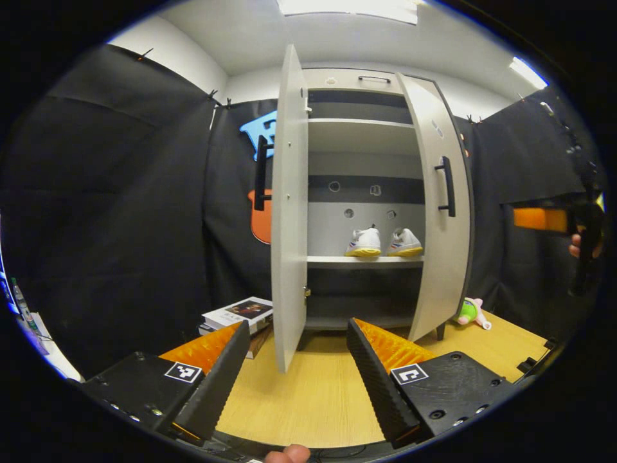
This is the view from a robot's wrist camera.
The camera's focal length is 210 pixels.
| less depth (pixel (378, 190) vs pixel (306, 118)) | Pixel (306, 118). |
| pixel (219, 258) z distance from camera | 964mm. |
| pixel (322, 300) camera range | 659mm. |
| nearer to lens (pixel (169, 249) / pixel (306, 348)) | Pixel (306, 348). |
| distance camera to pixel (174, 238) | 764mm. |
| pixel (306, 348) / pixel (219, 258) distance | 670mm. |
